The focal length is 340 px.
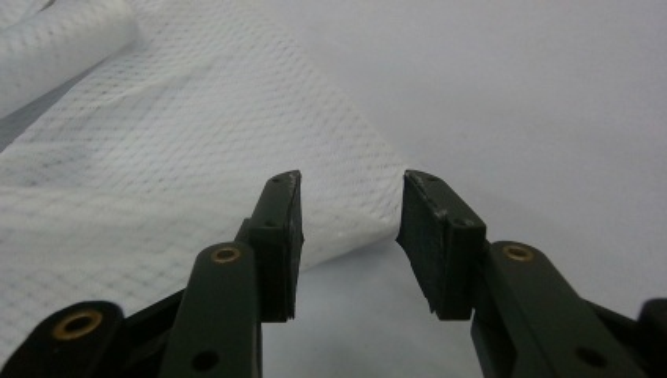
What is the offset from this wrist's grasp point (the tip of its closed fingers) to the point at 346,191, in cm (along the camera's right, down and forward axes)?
(-0.3, -0.5, 3.2)

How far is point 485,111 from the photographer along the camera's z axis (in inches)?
6.48

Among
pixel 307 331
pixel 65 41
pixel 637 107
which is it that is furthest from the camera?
pixel 65 41

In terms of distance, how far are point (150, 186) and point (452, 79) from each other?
0.158 meters

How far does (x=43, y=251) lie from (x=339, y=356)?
0.392ft

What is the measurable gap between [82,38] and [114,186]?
9.6 centimetres

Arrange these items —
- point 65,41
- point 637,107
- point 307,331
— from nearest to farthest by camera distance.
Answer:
point 307,331, point 637,107, point 65,41

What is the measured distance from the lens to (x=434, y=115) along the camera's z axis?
0.167m

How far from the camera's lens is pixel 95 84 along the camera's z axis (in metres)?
0.191

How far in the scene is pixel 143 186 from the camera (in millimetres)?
157

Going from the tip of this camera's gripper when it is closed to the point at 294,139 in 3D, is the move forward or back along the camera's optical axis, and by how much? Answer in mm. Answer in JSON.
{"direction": "forward", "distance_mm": 55}

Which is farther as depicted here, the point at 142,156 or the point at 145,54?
the point at 145,54

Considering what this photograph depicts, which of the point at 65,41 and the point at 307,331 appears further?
the point at 65,41

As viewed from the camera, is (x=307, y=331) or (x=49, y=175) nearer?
(x=307, y=331)

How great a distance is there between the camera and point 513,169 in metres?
0.149

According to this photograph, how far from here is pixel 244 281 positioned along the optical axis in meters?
0.062

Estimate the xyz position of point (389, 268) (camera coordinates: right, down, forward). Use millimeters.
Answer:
(22, 31, 135)

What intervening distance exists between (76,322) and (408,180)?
7.8 centimetres

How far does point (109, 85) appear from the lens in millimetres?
191

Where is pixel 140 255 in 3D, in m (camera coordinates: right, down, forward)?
(-0.072, 0.025, 0.127)

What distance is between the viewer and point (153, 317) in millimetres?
62

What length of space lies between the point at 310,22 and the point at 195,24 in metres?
0.076

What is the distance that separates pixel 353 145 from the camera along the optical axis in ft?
0.530

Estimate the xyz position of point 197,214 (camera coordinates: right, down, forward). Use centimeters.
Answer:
(-5.4, 1.0, 13.5)

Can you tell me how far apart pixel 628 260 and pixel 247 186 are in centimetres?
15.2

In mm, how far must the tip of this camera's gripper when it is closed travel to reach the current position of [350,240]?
19

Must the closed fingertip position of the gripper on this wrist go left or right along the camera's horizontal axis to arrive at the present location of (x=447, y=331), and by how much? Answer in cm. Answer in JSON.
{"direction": "right", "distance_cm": 3.2}
